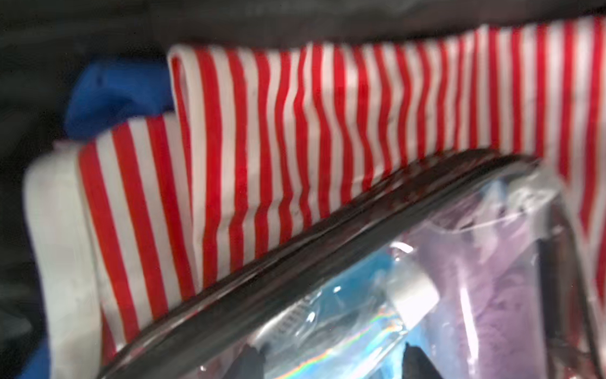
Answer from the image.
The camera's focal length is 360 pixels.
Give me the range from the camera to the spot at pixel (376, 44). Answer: Approximately 0.124 m
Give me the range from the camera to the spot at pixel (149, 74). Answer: Approximately 0.106 m
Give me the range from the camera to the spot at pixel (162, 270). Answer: Approximately 0.118 m
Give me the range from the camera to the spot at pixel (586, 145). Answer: Approximately 0.139 m
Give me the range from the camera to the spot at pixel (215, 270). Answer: Approximately 0.122 m
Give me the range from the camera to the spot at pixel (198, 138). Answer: Approximately 0.111 m
